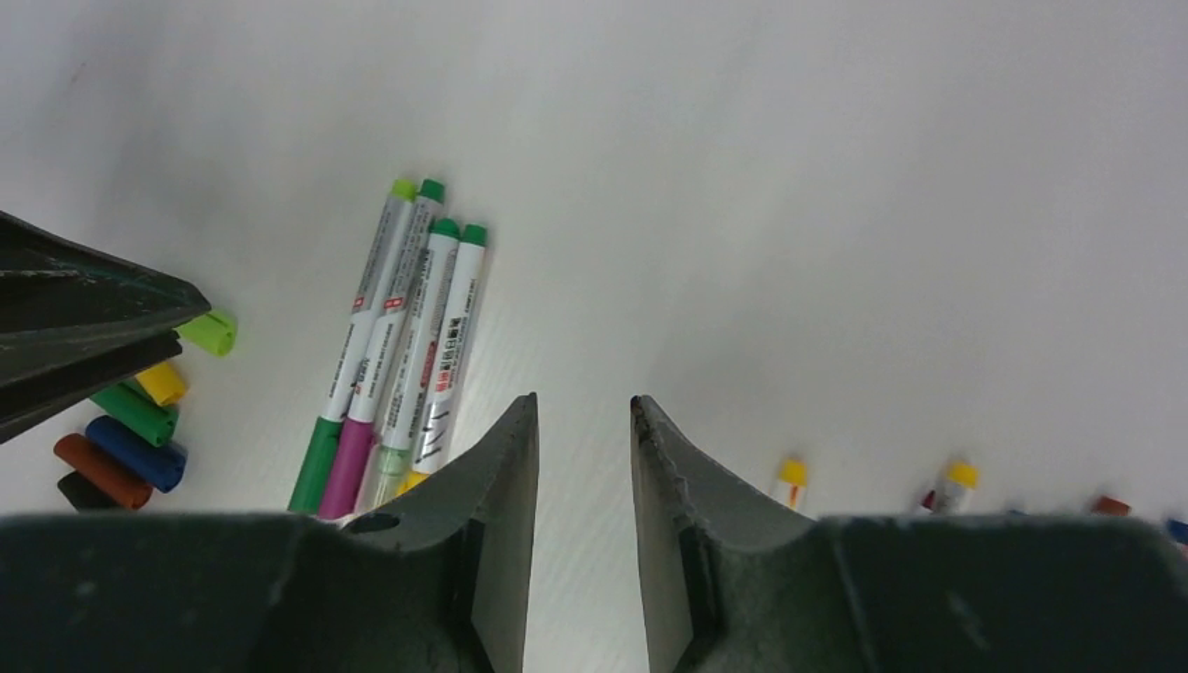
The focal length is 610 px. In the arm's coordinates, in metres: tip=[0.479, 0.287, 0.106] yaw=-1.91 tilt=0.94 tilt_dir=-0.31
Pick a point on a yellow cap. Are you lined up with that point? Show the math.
Yellow cap: at (963, 473)
Spot straight below the gripper: (596, 392)
Error right in the picture: about 0.141 m
Error up in the picture: about -0.030 m
Picture right, in the arm's axes = (cos(yaw), sin(yaw)) = (cos(-1.91), sin(-1.91)) = (-0.333, -0.943)
Picture up, in the arm's axes = (-sin(yaw), cos(yaw)) = (0.943, -0.333)
Move = error right * picture right + error up * picture up = 0.141 * (-0.333, -0.943) + (-0.030) * (0.943, -0.333) = (-0.075, -0.123) m
Goal = tip + move = (0.479, 0.287) + (-0.075, -0.123) = (0.404, 0.164) m
Distance to move = sqrt((-0.075)^2 + (-0.123)^2) = 0.144 m
Lined up (within 0.02 m)? 0.144 >= 0.02, so no
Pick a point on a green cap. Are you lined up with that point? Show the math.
Green cap: at (430, 188)
Spot straight below the gripper: (596, 392)
Error right in the picture: about -0.064 m
Error up in the picture: about 0.080 m
Picture right, in the arm's axes = (cos(yaw), sin(yaw)) = (cos(-1.91), sin(-1.91)) = (-0.333, -0.943)
Picture up, in the arm's axes = (-sin(yaw), cos(yaw)) = (0.943, -0.333)
Move = error right * picture right + error up * picture up = -0.064 * (-0.333, -0.943) + 0.080 * (0.943, -0.333) = (0.097, 0.034) m
Goal = tip + move = (0.479, 0.287) + (0.097, 0.034) = (0.576, 0.321) m
Distance to move = sqrt(0.097^2 + 0.034^2) = 0.103 m
Lined up (within 0.02 m)? 0.103 >= 0.02, so no
